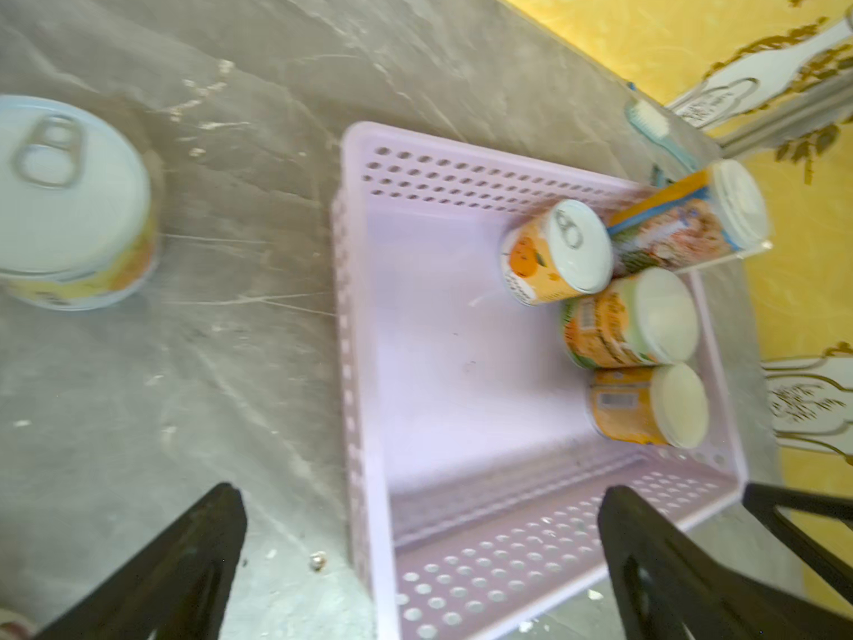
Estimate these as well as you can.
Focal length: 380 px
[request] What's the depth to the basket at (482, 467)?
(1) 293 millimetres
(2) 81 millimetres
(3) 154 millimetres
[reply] 1
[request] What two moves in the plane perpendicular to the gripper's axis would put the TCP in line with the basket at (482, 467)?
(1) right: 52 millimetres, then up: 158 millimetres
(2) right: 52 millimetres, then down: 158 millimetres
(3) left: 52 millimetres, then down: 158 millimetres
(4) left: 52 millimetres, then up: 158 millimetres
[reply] 2
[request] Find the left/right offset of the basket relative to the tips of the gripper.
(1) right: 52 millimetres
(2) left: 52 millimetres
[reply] 1
